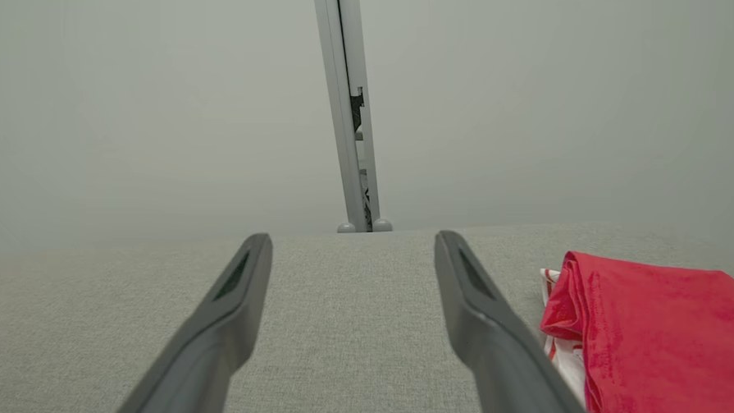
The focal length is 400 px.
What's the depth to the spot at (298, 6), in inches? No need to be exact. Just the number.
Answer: 25
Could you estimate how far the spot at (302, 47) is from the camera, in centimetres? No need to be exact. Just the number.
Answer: 67
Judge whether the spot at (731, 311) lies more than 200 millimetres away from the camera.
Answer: Yep
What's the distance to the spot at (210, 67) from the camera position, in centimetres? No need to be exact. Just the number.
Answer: 69
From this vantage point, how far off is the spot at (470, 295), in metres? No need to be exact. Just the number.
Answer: 0.08
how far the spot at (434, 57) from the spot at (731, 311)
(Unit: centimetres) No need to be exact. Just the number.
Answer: 52
